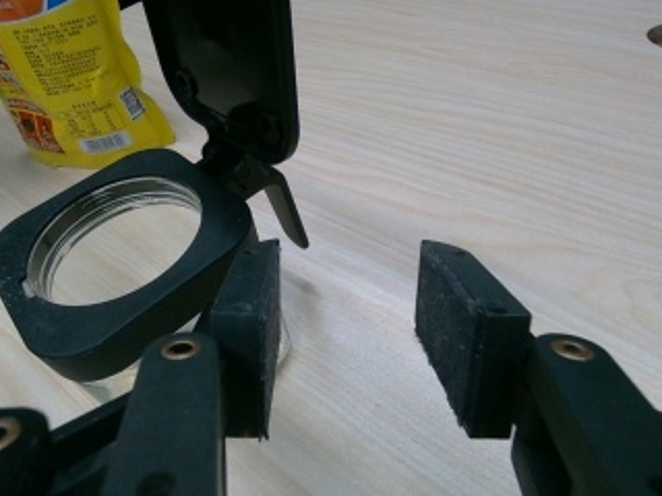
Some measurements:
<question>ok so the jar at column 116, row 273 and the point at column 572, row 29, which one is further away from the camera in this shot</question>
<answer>the point at column 572, row 29</answer>
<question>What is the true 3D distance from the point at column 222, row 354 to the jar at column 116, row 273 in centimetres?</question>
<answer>19.6 centimeters</answer>
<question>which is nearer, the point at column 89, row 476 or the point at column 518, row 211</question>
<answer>the point at column 89, row 476</answer>
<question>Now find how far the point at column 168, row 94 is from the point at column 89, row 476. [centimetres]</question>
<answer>36.8 centimeters</answer>
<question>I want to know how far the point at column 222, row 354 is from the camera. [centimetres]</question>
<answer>7.3 centimeters</answer>
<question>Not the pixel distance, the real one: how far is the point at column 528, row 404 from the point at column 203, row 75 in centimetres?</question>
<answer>13.3 centimeters</answer>
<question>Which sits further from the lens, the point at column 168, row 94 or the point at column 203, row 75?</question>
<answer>the point at column 168, row 94</answer>
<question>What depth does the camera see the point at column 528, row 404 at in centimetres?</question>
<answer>7.1 centimeters</answer>
